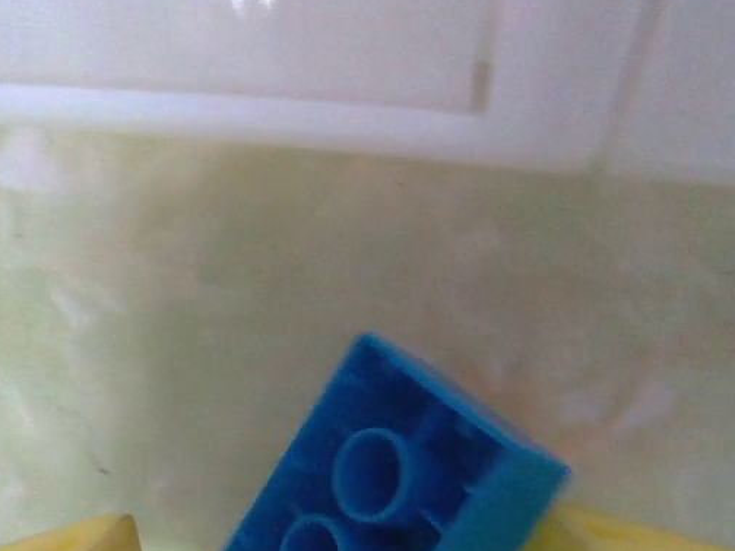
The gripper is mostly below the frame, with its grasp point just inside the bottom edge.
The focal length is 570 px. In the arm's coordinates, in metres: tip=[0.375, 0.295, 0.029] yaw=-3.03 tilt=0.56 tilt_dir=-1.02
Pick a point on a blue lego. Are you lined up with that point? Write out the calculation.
Blue lego: at (404, 497)
Where the gripper would land: (329, 535)
Offset right in the picture ~ 0.014 m
Offset up in the picture ~ 0.010 m
Picture right, in the arm's axes = (cos(yaw), sin(yaw)) = (cos(-3.03), sin(-3.03)) = (-0.994, -0.111)
Picture up, in the arm's axes = (-sin(yaw), cos(yaw)) = (0.111, -0.994)
Move = offset right * picture right + offset up * picture up = 0.014 * (-0.994, -0.111) + 0.010 * (0.111, -0.994) = (-0.013, -0.011) m
New position = tip + move = (0.375, 0.295) + (-0.013, -0.011) = (0.362, 0.284) m
Distance to move = sqrt((-0.013)**2 + (-0.011)**2) = 0.017 m
Lined up (within 0.02 m)? 0.017 < 0.02, so yes
